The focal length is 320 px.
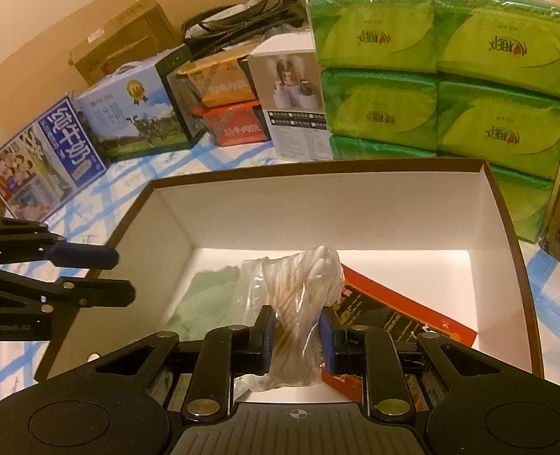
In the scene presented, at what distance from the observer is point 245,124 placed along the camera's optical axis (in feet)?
1.838

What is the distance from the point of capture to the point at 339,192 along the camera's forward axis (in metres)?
0.290

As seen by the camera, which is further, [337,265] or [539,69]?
[539,69]

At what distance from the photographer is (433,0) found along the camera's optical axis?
0.679 ft

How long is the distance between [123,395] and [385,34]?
32.4 cm

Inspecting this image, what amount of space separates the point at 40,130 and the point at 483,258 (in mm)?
841

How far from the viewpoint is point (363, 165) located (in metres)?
0.266

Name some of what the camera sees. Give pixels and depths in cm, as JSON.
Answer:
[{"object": "red packet", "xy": [398, 318], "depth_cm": 27.4}, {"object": "light green towel", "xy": [198, 304], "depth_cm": 27.1}]

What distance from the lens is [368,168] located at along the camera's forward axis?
266mm

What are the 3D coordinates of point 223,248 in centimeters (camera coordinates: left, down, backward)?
(7.1, 2.6, -40.0)

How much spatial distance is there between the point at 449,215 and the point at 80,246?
0.314 m

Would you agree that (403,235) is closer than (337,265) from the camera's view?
No

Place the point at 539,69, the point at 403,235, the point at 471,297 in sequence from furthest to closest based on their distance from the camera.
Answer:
1. the point at 403,235
2. the point at 471,297
3. the point at 539,69

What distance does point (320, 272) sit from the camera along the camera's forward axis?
14.2 centimetres

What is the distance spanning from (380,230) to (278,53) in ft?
0.846

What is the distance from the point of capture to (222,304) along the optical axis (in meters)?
0.272

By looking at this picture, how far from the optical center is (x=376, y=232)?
314 mm

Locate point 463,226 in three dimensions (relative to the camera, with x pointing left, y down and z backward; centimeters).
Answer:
(-17.5, -0.2, -27.7)
